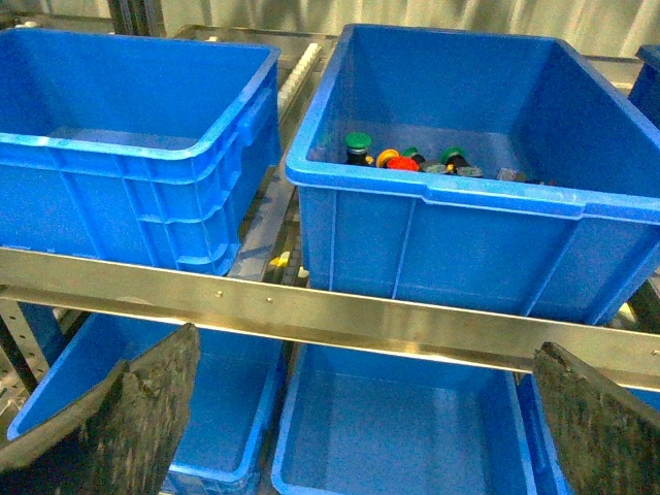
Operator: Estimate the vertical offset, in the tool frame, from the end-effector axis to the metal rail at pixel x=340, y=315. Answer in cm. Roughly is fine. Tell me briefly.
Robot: Move the gripper 18 centimetres down.
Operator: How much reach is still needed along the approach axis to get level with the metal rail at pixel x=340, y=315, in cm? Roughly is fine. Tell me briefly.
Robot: 24 centimetres or so.
